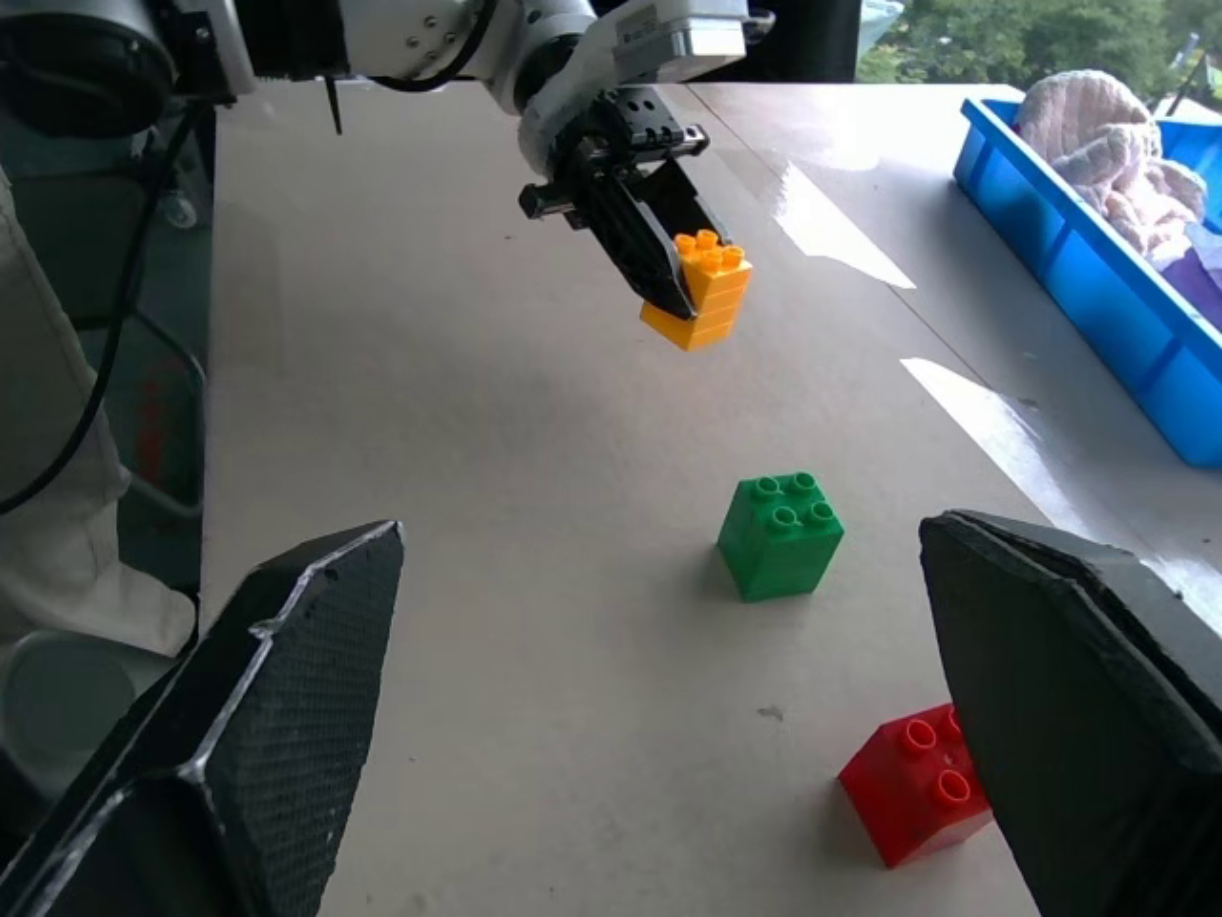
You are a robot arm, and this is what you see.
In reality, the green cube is 4.9 cm wide.
